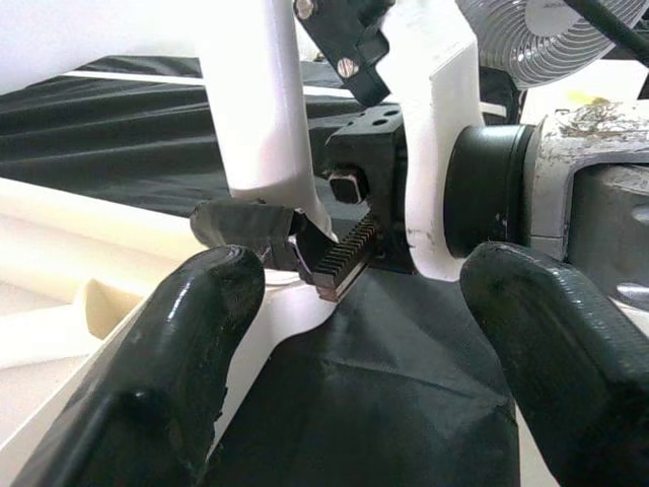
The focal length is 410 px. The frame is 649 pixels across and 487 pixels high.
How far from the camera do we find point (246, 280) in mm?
89

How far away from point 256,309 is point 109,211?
17.0 cm

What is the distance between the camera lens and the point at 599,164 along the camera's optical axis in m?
0.095

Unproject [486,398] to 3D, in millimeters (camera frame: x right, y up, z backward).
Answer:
(72, -69, -186)

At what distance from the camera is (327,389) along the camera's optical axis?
195 millimetres

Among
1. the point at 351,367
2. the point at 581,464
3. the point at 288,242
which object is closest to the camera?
the point at 581,464

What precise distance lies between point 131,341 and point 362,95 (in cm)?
9.6

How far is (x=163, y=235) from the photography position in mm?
218

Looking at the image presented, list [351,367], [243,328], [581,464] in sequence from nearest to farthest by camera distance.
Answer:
1. [581,464]
2. [243,328]
3. [351,367]

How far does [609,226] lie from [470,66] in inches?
2.21

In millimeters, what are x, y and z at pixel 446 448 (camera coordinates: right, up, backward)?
(49, -83, -168)

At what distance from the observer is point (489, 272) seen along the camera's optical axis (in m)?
0.087

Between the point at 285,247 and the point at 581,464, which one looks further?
the point at 285,247

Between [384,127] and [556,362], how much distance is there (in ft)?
0.280

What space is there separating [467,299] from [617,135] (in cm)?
5.1

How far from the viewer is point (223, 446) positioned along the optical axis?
0.175m

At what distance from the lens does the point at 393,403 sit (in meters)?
0.186

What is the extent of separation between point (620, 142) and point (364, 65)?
6.6 cm

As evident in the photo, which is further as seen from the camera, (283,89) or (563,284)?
(283,89)

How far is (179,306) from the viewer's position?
0.068m

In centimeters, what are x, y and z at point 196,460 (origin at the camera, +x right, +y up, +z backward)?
(-2.1, -3.5, -6.7)

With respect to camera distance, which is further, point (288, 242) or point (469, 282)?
point (288, 242)

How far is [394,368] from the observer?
0.201 metres
